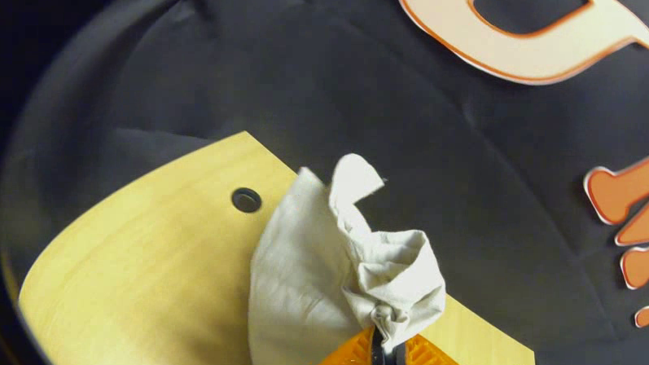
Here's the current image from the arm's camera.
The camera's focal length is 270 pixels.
**Question:** Give the range difference of the spot at [186, 137] relative to the spot at [484, 233]. A rough figure will do. Tell me briefly.
**Answer:** Around 29 centimeters, I think.

**Question:** Give the range difference of the spot at [419, 195] relative to the spot at [548, 197]. A rough figure will do. Tell me briefly.
**Answer:** Around 12 centimeters, I think.

**Question:** Give the range difference of the spot at [295, 104] relative to the spot at [431, 90]. A rough figure will do. Tell me briefly.
**Answer:** Around 14 centimeters, I think.

**Question:** Depth to the spot at [386, 162], please. A rough figure will do. Tell me briefly.
**Answer:** It's 40 centimeters away.

**Question:** what's the real distance the spot at [419, 195] to the spot at [295, 104]
A rough figure will do. Tell me briefly.
**Answer:** That's roughly 28 centimeters.

**Question:** Give an estimate of the distance between the spot at [484, 233] and the spot at [431, 90]. A rough figure will do. Tell me briefly.
**Answer:** ~27 centimeters

**Question:** What is the true 3D distance from the spot at [186, 137] to the spot at [386, 162]? A rough figure will do. Tell me briefly.
**Answer:** Roughly 55 centimeters.

